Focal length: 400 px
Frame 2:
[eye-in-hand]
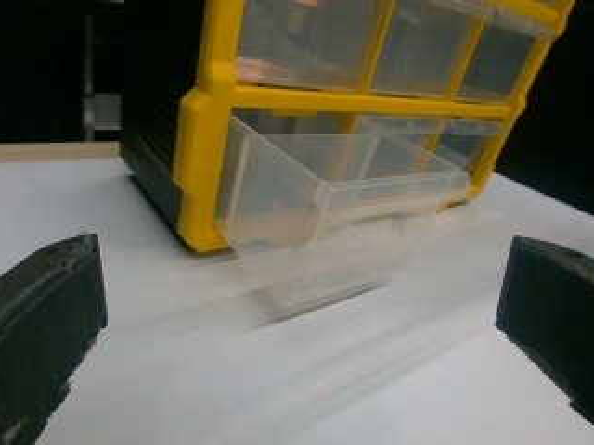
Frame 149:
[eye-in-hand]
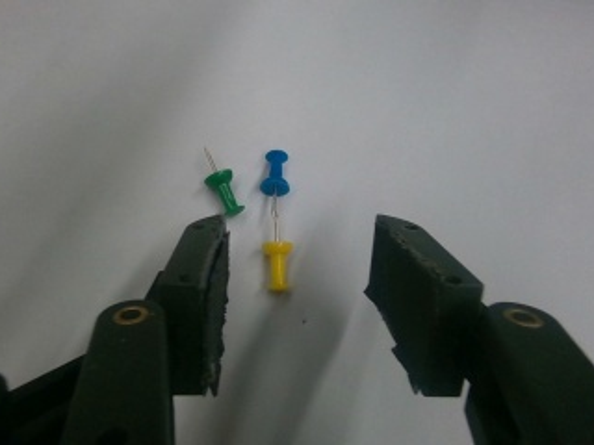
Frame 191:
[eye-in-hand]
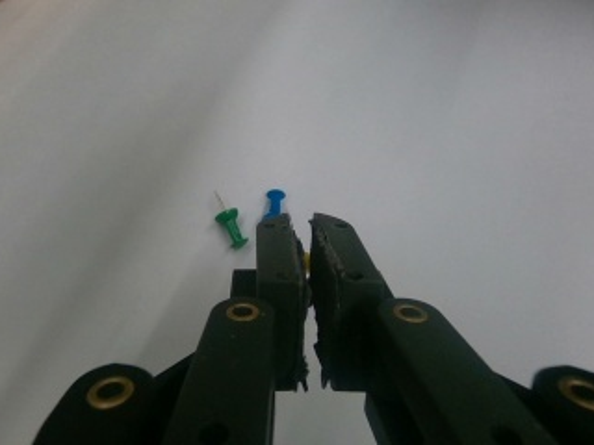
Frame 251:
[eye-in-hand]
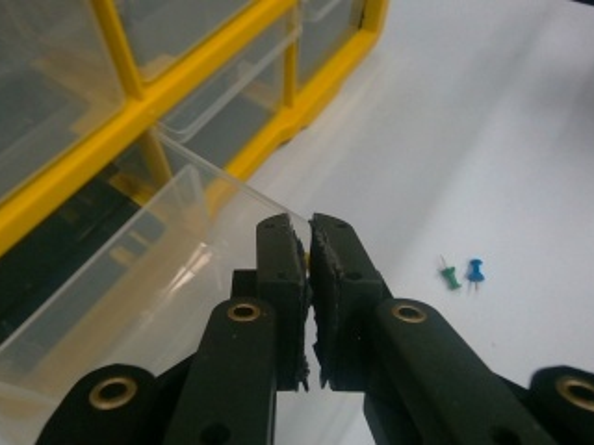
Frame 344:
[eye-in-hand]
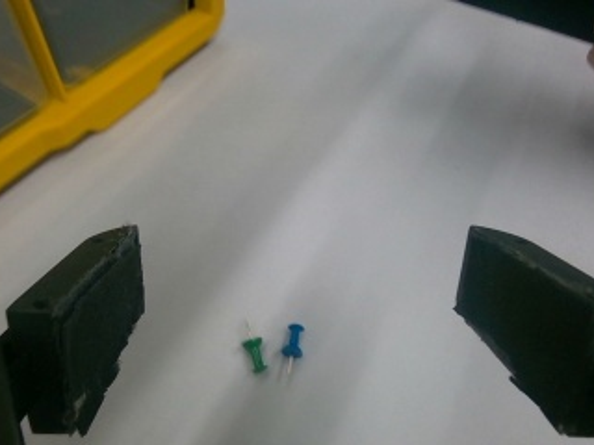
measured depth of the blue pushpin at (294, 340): 17.3 cm
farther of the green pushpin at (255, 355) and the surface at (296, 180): the surface at (296, 180)
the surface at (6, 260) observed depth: 17.8 cm
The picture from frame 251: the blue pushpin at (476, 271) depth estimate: 26.3 cm
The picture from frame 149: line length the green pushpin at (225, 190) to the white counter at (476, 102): 10.7 cm
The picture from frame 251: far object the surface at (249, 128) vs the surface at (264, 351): the surface at (249, 128)
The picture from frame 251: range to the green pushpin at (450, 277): 26.4 cm
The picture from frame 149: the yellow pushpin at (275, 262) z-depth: 11.6 cm
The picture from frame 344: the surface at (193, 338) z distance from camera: 17.1 cm
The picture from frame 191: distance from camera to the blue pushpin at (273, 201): 15.1 cm
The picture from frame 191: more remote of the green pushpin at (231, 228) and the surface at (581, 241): the surface at (581, 241)
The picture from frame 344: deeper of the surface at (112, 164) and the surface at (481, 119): the surface at (481, 119)
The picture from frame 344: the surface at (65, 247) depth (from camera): 18.6 cm
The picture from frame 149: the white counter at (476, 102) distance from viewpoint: 16.2 cm
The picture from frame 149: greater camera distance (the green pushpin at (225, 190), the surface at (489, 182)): the surface at (489, 182)
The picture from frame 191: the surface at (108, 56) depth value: 17.3 cm
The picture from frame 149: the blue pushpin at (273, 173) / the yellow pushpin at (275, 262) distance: 2.9 cm
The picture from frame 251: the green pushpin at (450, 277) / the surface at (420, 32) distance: 26.3 cm
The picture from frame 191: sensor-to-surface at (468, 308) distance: 15.0 cm
